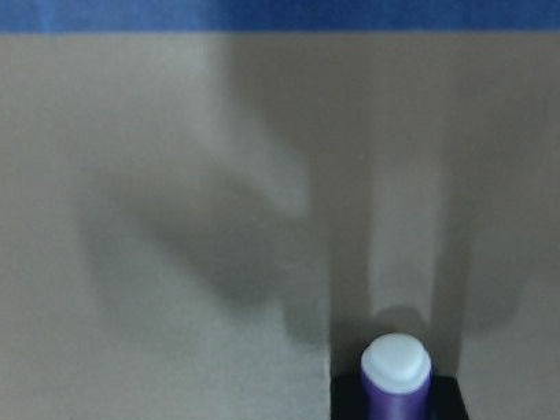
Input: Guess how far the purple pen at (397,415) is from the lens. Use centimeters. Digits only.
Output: 14.3
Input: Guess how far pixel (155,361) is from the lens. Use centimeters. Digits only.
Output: 15.3
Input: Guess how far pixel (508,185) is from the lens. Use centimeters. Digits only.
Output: 12.5
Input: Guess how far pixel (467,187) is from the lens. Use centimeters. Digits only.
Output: 12.6
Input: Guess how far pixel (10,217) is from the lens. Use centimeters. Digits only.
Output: 13.2
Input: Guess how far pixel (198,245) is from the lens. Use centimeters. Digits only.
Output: 13.6
